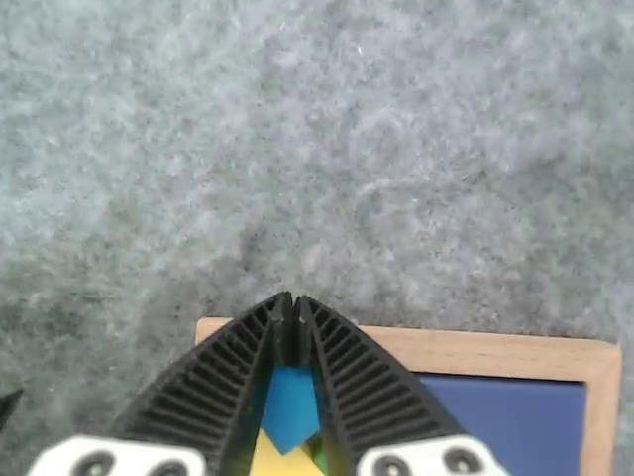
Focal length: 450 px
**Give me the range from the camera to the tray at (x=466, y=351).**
12.9 cm

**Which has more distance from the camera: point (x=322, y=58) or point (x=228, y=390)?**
point (x=322, y=58)

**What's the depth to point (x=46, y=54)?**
12.5 cm

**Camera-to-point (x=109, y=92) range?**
12.6 cm

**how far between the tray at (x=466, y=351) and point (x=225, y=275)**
7.3 cm

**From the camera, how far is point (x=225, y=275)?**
13.0 cm

